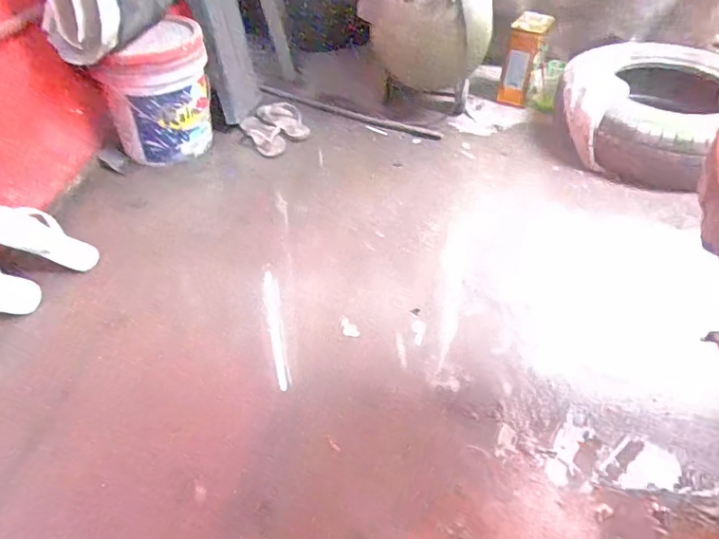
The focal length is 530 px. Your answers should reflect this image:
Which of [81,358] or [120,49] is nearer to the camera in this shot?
[81,358]

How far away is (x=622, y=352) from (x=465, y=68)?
3.280 ft

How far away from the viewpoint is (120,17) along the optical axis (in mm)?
1305

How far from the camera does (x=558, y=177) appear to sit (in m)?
1.559

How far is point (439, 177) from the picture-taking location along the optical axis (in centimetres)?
160.2

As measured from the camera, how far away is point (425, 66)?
1.664 meters

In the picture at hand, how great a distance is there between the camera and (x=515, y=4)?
5.857ft

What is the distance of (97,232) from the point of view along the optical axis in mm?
1251

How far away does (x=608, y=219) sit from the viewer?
1.481 m

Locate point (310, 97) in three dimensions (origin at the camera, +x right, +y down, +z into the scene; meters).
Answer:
(-0.172, -0.606, 1.866)

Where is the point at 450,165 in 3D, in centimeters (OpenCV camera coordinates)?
(27.7, -31.7, 161.8)

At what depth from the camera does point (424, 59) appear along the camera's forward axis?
1650 millimetres

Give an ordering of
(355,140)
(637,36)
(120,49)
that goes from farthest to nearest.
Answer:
(637,36)
(355,140)
(120,49)

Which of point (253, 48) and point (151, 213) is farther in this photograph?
point (253, 48)

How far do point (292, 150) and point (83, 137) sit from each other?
23.57 inches

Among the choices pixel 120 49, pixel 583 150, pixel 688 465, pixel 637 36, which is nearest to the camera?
pixel 688 465

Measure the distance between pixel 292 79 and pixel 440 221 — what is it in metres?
0.796

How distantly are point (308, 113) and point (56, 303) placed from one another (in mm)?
986

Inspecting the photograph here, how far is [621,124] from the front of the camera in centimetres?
142.8

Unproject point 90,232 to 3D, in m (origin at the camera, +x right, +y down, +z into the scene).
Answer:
(-0.626, -0.087, 1.232)

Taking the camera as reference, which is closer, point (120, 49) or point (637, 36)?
point (120, 49)

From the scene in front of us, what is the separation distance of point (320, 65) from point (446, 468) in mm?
1466

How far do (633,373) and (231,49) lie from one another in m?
1.440
